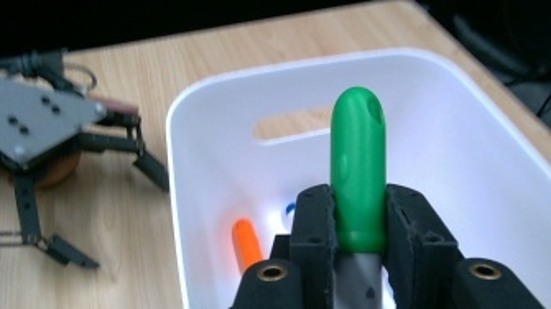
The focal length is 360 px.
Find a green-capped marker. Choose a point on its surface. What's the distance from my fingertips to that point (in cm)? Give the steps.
Where the fingertips would meet: at (356, 210), depth ≈ 11.2 cm
Green-capped marker: at (359, 170), depth ≈ 10.3 cm
Ahead = object depth - fingertip depth = 10.3 - 11.2 = -0.9 cm
Right of the fingertips ≈ 0.0 cm
Down from the fingertips ≈ -1.2 cm
Straight-line distance = √(ahead² + right² + down²) = √((-0.9)² + 0.0² + (-1.2)²) = 1.5 cm
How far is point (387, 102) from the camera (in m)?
0.263
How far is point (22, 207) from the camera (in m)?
0.247
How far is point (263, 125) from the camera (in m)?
0.388
